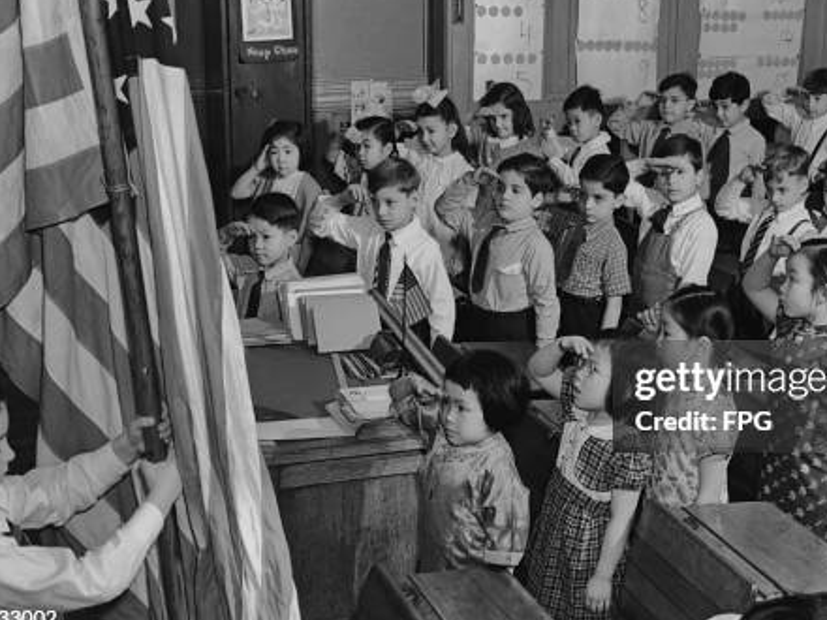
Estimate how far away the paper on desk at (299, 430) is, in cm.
491.6
